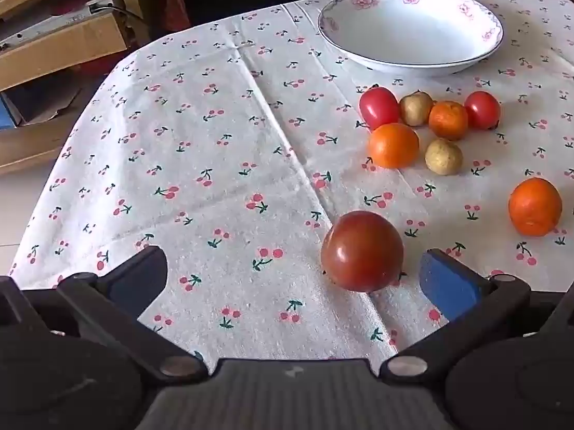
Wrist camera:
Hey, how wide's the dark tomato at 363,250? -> I'd put it at 42 millimeters.
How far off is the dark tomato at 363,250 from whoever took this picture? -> Maybe 177 millimeters.
